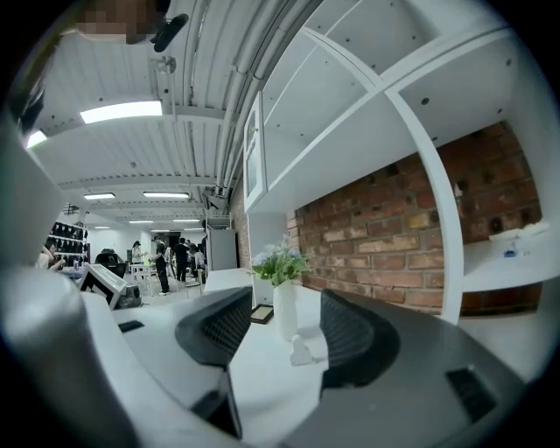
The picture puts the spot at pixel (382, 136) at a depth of 19.2 centimetres.
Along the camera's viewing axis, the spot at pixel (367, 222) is 42.3 centimetres out.
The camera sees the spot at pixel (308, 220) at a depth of 71.4 centimetres.
